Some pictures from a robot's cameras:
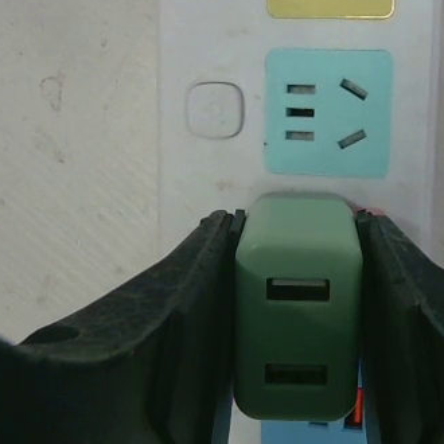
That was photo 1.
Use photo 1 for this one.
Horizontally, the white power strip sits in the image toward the right.
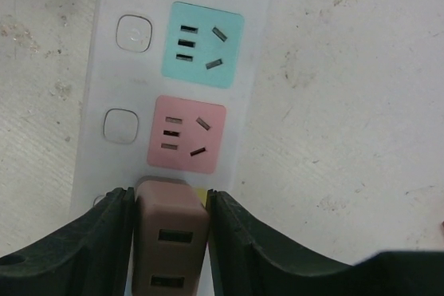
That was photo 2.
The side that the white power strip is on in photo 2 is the left.
